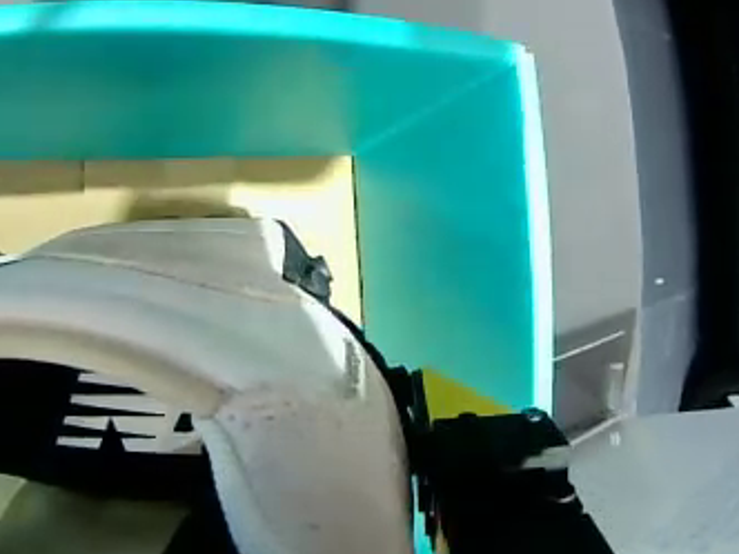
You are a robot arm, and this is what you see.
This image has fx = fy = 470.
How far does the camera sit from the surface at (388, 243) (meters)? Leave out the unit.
0.227

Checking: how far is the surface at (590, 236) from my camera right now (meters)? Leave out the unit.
0.352

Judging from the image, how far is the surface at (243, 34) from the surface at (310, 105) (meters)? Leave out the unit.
0.062

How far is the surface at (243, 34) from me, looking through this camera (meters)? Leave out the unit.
0.098

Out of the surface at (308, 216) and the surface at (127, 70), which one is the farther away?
surface at (308, 216)

